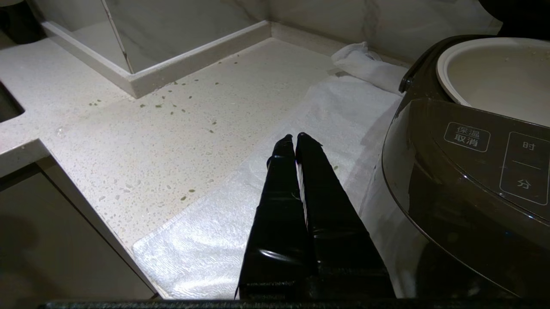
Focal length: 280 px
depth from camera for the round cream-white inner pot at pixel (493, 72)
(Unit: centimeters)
around 33.6 centimeters
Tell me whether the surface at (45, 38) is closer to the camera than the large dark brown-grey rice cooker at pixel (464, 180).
no
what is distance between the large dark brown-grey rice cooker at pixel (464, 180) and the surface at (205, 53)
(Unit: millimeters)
around 614 millimeters
